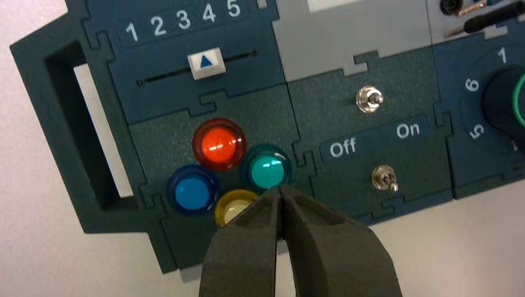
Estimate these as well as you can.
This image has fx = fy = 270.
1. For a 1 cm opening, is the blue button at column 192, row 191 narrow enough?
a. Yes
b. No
b
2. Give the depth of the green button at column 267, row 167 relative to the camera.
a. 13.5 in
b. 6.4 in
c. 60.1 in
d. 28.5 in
b
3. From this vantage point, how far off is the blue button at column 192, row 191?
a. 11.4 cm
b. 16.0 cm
b
